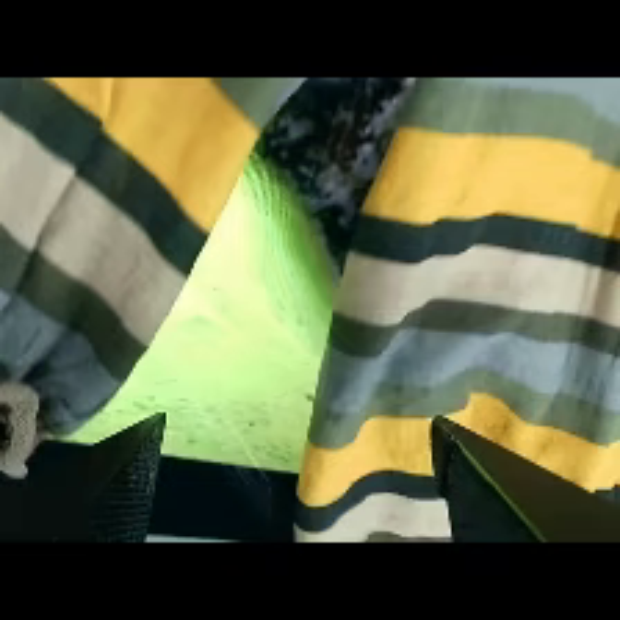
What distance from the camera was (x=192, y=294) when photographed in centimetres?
24.7

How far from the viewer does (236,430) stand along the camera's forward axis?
283 millimetres

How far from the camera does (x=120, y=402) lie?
0.831 feet

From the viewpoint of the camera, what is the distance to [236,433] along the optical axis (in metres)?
0.283

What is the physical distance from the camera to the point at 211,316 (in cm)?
25.5
